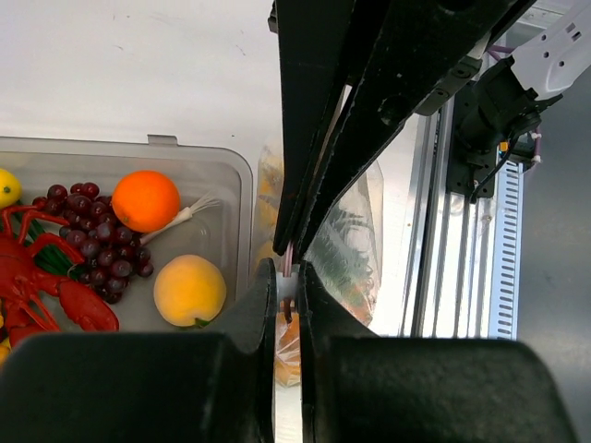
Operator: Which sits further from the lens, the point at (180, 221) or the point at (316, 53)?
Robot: point at (180, 221)
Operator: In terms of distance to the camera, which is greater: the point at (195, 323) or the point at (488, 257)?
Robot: point at (488, 257)
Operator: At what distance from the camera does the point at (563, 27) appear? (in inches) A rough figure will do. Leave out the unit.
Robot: 14
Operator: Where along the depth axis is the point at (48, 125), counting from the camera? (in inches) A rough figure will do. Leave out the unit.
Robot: 20
